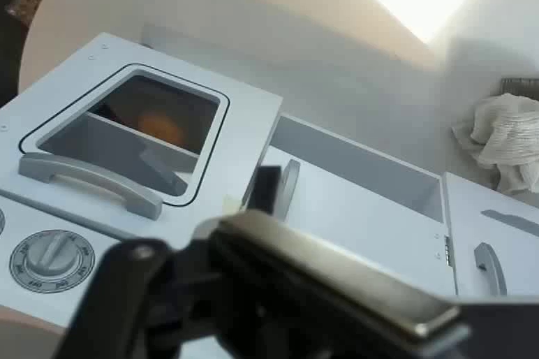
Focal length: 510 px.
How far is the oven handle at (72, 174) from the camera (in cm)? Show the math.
True size ≈ 12.3 cm
Edge pixels: (21, 157), (162, 205)
Size in pixels = √((162 − 21)² + (205 − 157)²) = 149 px
Depth = focal length × true size ÷ size in pixels = 510 × 12.3 ÷ 149 = 42.1 cm
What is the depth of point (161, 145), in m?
0.535
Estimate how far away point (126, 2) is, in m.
0.710
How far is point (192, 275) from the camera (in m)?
0.105
